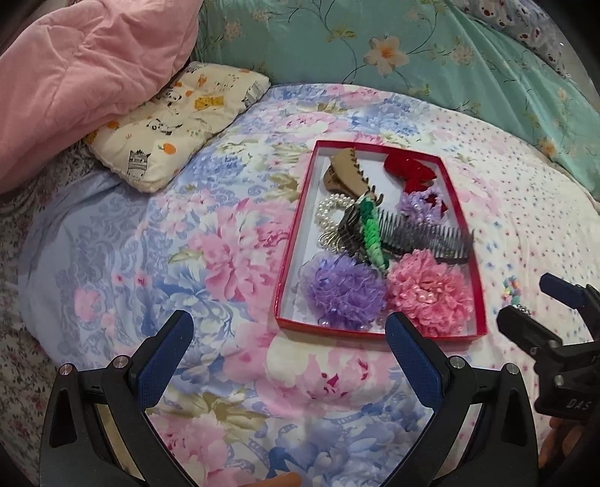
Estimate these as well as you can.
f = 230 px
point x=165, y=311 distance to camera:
0.225 meters
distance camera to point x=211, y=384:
0.183 meters
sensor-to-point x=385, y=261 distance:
0.200 meters
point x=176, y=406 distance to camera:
0.163 meters
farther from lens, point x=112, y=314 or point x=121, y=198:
Point x=121, y=198
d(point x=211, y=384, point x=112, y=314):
0.143 meters
